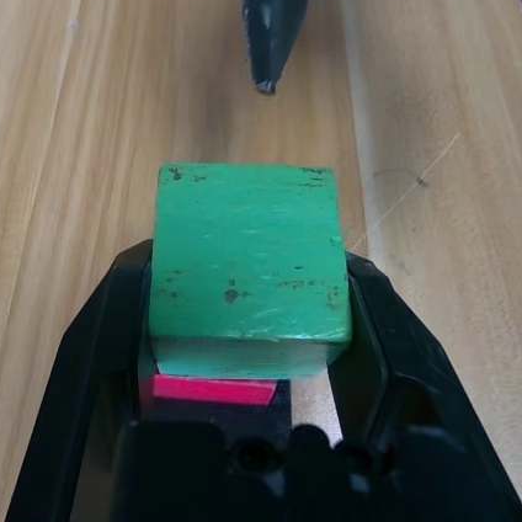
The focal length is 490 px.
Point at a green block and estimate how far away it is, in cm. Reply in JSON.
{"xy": [250, 303], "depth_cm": 10.0}
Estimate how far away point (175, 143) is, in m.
0.23
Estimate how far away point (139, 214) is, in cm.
21.1
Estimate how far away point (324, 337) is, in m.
0.10
